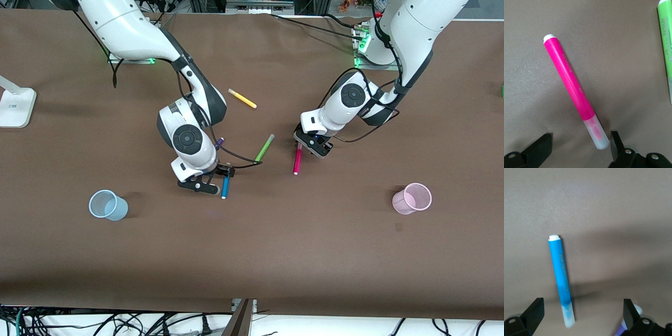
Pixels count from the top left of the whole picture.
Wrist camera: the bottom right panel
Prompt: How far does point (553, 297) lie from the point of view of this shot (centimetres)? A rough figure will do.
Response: 20 cm

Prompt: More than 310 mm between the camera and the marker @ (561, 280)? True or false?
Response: False

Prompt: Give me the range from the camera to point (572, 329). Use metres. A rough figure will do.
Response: 0.21 m

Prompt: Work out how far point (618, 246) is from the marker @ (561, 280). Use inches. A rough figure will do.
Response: 4 in

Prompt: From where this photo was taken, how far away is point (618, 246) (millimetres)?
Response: 181 mm

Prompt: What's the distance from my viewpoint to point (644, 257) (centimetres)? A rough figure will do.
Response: 18 cm

